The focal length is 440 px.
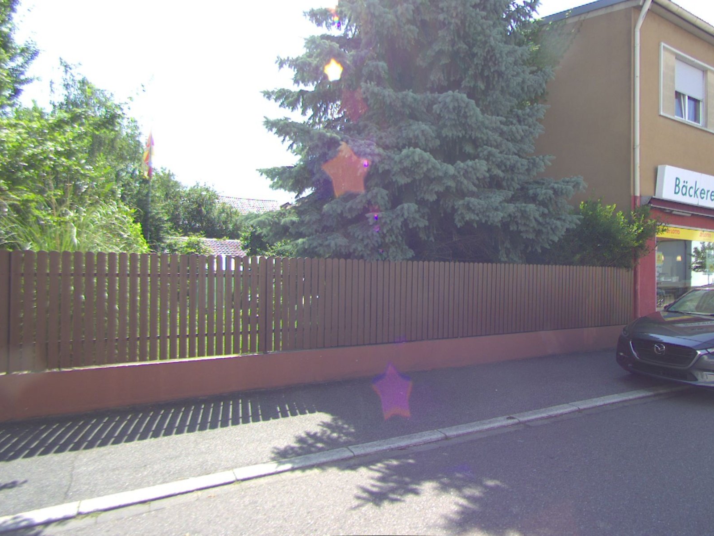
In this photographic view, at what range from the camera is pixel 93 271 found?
499 centimetres

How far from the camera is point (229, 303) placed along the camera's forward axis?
18.5 feet

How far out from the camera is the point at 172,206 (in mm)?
30889

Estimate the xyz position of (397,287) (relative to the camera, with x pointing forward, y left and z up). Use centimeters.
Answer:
(674, -64, -29)

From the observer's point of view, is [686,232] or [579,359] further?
[686,232]

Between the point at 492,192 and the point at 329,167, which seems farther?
the point at 329,167

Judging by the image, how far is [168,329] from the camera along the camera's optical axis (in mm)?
5265

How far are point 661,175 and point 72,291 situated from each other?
1143cm

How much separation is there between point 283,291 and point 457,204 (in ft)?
8.74

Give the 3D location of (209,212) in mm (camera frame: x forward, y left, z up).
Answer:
(31862, 10349, 3756)

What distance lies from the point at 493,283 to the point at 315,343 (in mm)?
3418

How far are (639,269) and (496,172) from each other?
18.7 feet

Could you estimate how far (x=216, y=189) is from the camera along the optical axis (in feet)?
117

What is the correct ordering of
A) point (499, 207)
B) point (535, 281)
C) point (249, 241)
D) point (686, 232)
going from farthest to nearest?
point (249, 241) → point (686, 232) → point (535, 281) → point (499, 207)

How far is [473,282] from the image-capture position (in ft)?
24.3

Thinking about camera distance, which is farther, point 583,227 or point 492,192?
point 583,227

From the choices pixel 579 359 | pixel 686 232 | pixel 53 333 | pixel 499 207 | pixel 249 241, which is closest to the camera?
pixel 53 333

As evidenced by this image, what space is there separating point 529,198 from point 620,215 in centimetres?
291

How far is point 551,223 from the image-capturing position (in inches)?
264

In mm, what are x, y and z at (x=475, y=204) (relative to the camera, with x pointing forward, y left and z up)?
(6026, -1649, 843)

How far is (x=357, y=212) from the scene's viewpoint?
682 centimetres

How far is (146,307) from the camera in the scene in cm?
526

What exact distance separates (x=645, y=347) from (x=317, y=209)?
506 cm
